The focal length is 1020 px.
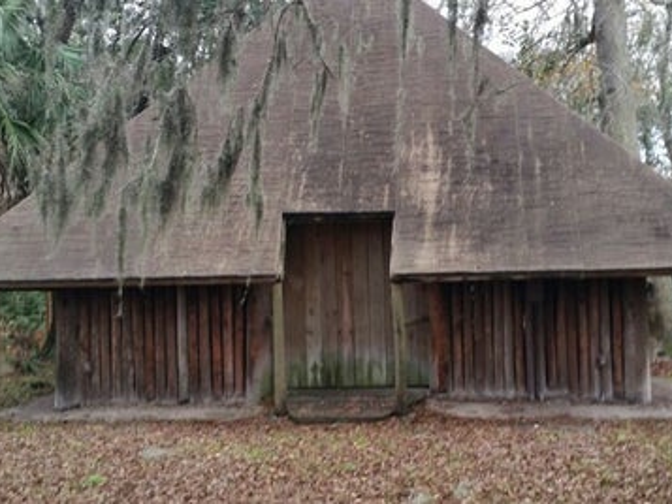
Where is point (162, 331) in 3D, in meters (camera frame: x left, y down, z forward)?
(1.90, 0.88, 11.29)

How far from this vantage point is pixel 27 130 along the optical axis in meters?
14.1

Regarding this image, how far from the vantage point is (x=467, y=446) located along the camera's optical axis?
8507 millimetres

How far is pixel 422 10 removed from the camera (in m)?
12.7

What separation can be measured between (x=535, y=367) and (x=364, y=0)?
17.1ft

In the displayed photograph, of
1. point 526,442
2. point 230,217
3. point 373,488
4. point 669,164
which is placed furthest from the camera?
point 669,164

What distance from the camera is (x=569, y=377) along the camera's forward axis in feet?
35.5

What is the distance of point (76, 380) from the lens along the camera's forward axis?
1134 centimetres

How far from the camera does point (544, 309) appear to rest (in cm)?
1089

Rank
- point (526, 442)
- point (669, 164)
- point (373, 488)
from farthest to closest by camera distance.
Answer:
point (669, 164) > point (526, 442) > point (373, 488)

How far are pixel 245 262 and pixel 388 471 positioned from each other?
10.6 ft

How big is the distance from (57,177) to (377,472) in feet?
12.1

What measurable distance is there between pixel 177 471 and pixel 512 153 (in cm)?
537

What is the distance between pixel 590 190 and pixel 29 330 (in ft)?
32.3

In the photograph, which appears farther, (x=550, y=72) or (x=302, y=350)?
(x=550, y=72)

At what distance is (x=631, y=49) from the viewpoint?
16.4 meters

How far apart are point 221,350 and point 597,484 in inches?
209

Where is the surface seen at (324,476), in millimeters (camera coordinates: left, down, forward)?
(81, 1649, 7475)

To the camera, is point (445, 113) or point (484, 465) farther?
point (445, 113)

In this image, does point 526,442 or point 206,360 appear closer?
point 526,442

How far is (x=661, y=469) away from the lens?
7304 mm

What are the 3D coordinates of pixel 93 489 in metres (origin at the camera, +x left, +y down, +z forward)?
(1.73, 1.70, 7.35)

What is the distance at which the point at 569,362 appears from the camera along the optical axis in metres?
10.8
